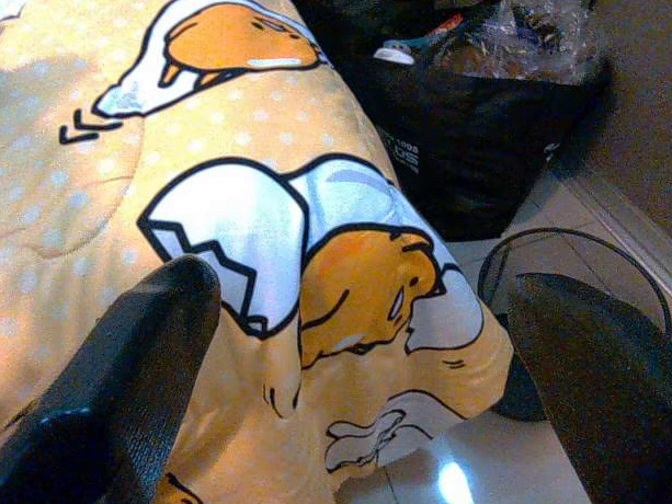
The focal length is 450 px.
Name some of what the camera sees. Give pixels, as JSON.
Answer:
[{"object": "round black mesh bin", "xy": [521, 388]}, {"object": "full black rubbish bag", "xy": [475, 106]}]

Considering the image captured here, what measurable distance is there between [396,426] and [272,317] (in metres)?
0.31

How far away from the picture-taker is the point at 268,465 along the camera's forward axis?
336 millimetres

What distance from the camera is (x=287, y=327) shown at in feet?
0.90

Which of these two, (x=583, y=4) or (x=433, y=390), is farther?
(x=583, y=4)

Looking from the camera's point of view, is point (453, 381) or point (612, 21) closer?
point (453, 381)

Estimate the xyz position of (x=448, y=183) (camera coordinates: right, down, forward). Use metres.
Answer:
(0.241, -0.146, 0.956)

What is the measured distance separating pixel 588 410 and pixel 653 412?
0.63 inches

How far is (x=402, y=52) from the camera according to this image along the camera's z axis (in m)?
0.96

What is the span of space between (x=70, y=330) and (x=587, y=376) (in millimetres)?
247

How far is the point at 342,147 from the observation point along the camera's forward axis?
12.46 inches

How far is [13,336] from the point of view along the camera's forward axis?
0.768 feet

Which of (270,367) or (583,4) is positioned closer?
(270,367)

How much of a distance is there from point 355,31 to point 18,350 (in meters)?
1.08

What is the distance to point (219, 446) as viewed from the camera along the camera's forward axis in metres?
0.34

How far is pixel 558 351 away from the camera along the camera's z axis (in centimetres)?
8.6

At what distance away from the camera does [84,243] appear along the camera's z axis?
25.5cm

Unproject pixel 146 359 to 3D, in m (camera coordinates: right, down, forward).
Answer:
(-0.029, 0.016, 0.067)
